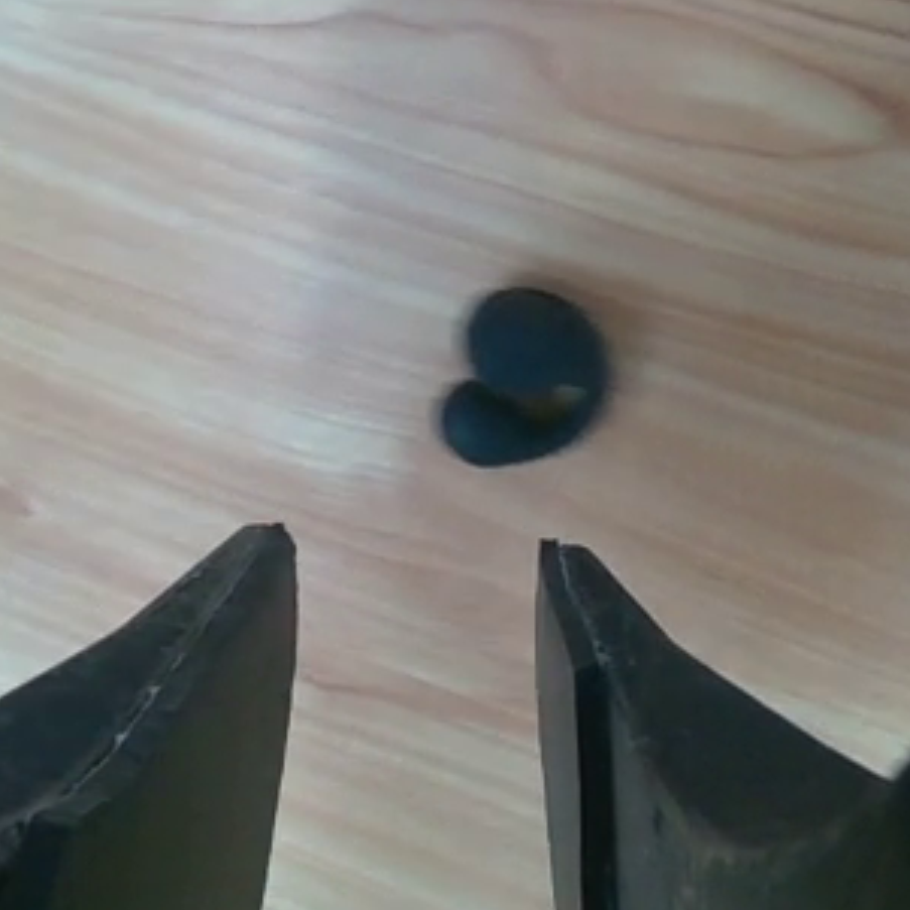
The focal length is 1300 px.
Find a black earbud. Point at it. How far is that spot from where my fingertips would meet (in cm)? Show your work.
Where the fingertips would meet: at (409, 561), depth ≈ 14.9 cm
Black earbud: at (515, 412), depth ≈ 18.0 cm
Forward = object depth - fingertip depth = 18.0 - 14.9 = 3.1 cm
Right of the fingertips ≈ 1.3 cm
Down from the fingertips ≈ -1.7 cm
Total distance = sqrt(forward^2 + right^2 + down^2) = sqrt(3.1^2 + 1.3^2 + (-1.7)^2) = 3.8 cm
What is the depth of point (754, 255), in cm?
16.9
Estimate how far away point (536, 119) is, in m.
0.170
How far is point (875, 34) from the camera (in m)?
0.154
